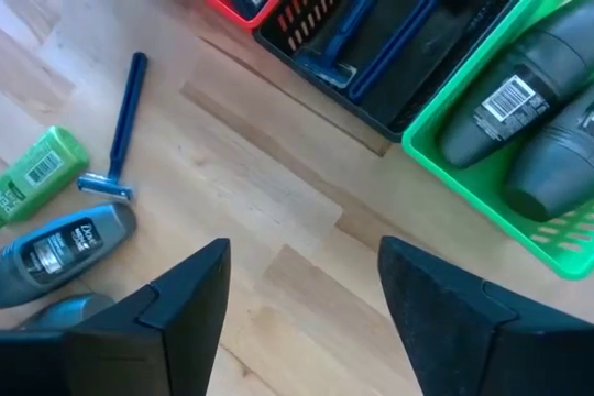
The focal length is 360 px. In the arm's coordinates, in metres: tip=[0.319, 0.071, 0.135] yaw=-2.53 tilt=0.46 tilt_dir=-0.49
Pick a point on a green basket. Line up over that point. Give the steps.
Green basket: at (545, 221)
Going straight down, the gripper lands at: (340, 233)
Gap right in the picture ~ 0.115 m
Gap up in the picture ~ 0.009 m
Picture right, in the arm's axes = (cos(yaw), sin(yaw)) = (cos(-2.53), sin(-2.53)) = (-0.819, -0.574)
Picture up, in the arm's axes = (-sin(yaw), cos(yaw)) = (0.574, -0.819)
Move = gap right * picture right + gap up * picture up = 0.115 * (-0.819, -0.574) + 0.009 * (0.574, -0.819) = (-0.089, -0.073) m
New position = tip + move = (0.319, 0.071) + (-0.089, -0.073) = (0.230, -0.002) m
Distance to move = sqrt((-0.089)**2 + (-0.073)**2) = 0.115 m
Lined up before moving (within 0.02 m)? 0.115 >= 0.02, so no
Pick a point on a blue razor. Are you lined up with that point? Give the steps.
Blue razor: at (124, 122)
Going straight down, the gripper lands at: (340, 233)
Gap right in the picture ~ -0.165 m
Gap up in the picture ~ 0.085 m
Picture right, in the arm's axes = (cos(yaw), sin(yaw)) = (cos(-2.53), sin(-2.53)) = (-0.819, -0.574)
Picture up, in the arm's axes = (-sin(yaw), cos(yaw)) = (0.574, -0.819)
Move = gap right * picture right + gap up * picture up = -0.165 * (-0.819, -0.574) + 0.085 * (0.574, -0.819) = (0.184, 0.025) m
New position = tip + move = (0.319, 0.071) + (0.184, 0.025) = (0.503, 0.096) m
Distance to move = sqrt(0.184**2 + 0.025**2) = 0.186 m
Lined up (within 0.02 m)? 0.186 >= 0.02, so no
